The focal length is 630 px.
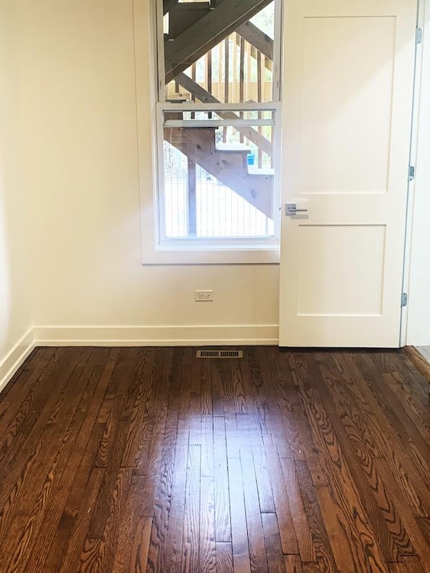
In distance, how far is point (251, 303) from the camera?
4.11 m

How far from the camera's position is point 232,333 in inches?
163

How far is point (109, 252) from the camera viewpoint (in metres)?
4.03

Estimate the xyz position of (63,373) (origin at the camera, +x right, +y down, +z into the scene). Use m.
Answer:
(-0.90, 0.52, 3.71)

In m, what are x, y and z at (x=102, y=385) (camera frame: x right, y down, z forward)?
(-0.63, 0.56, 3.53)

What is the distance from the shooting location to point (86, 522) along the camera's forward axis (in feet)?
7.56

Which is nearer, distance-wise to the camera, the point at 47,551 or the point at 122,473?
the point at 47,551

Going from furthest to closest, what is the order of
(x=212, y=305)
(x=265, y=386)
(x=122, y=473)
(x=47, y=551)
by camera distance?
1. (x=212, y=305)
2. (x=265, y=386)
3. (x=122, y=473)
4. (x=47, y=551)

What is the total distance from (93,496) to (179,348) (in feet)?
5.66

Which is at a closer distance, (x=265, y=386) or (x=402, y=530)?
(x=402, y=530)

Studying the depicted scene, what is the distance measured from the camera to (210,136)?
402 cm

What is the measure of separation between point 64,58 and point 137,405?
2.11 m

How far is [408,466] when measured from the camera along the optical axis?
2.67 meters

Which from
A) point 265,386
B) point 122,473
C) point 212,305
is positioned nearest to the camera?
point 122,473

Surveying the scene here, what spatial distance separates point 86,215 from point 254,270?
1.13 m

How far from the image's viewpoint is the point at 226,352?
4.03 m

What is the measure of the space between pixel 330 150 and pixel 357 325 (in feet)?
3.62

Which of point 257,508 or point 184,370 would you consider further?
point 184,370

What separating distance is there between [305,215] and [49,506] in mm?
2248

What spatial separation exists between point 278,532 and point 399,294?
207cm

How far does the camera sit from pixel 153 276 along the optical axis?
4070 mm

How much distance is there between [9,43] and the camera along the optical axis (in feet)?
11.9

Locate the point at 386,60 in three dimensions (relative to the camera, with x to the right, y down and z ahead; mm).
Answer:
(988, -1308, 3622)
